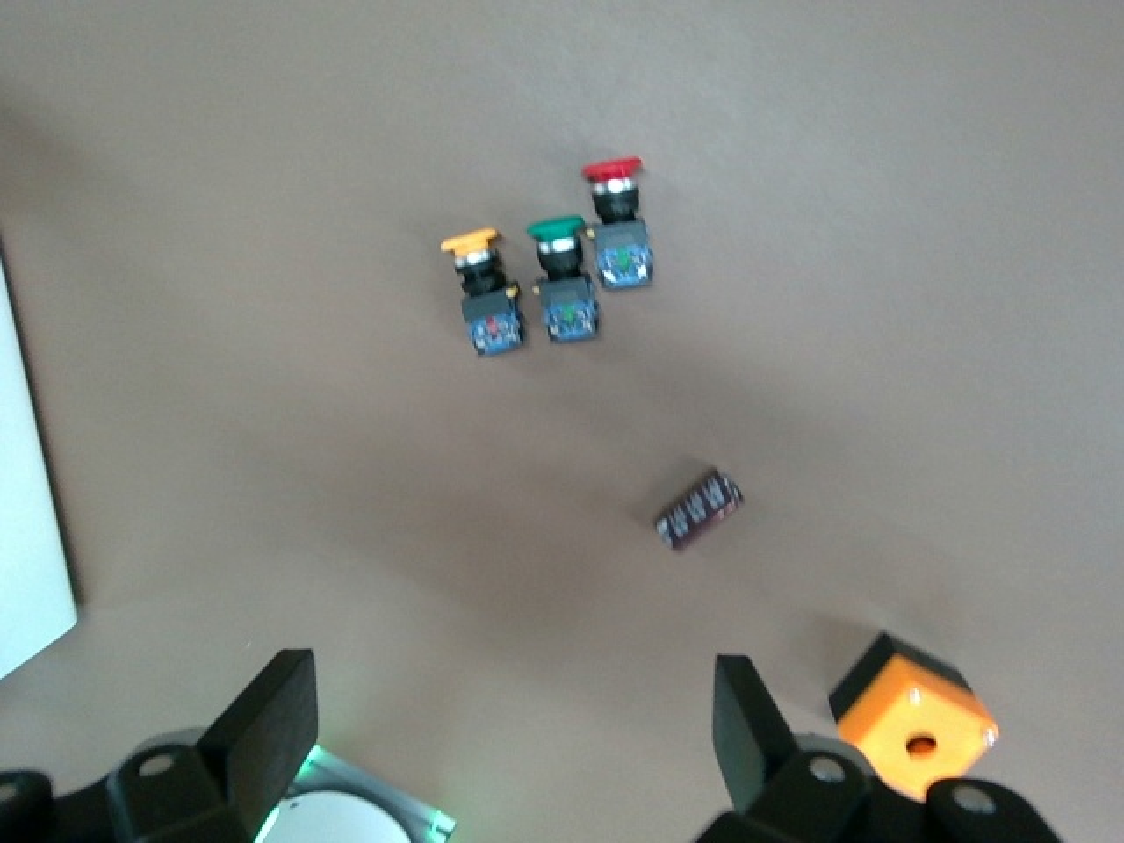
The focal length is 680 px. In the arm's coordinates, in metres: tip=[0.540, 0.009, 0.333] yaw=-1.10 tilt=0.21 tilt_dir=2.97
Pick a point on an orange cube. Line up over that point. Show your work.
Orange cube: pixel (914, 720)
Spot straight below the gripper: (606, 374)
Gap right in the image ≈ 0.221 m
Gap up in the image ≈ -0.230 m
Image right, in the arm's axes = (cos(yaw), sin(yaw)) = (cos(-1.10), sin(-1.10)) = (0.454, -0.891)
Image up, in the arm's axes = (-sin(yaw), cos(yaw)) = (0.891, 0.454)
Move = gap right × image right + gap up × image up = 0.221 × (0.454, -0.891) + (-0.230) × (0.891, 0.454) = (-0.105, -0.301) m
Goal = tip + move = (0.540, 0.009) + (-0.105, -0.301) = (0.435, -0.292) m
Length of the move = √((-0.105)² + (-0.301)²) = 0.319 m
Lined up already (within 0.02 m)? 0.319 ≥ 0.02, so no
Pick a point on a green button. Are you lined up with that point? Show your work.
Green button: pixel (562, 283)
Spot straight below the gripper: (606, 374)
Gap right in the image ≈ -0.027 m
Gap up in the image ≈ 0.066 m
Image right, in the arm's axes = (cos(yaw), sin(yaw)) = (cos(-1.10), sin(-1.10)) = (0.454, -0.891)
Image up, in the arm's axes = (-sin(yaw), cos(yaw)) = (0.891, 0.454)
Move = gap right × image right + gap up × image up = -0.027 × (0.454, -0.891) + 0.066 × (0.891, 0.454) = (0.047, 0.054) m
Goal = tip + move = (0.540, 0.009) + (0.047, 0.054) = (0.587, 0.063) m
Length of the move = √(0.047² + 0.054²) = 0.072 m
Lined up (within 0.02 m)? 0.072 ≥ 0.02, so no
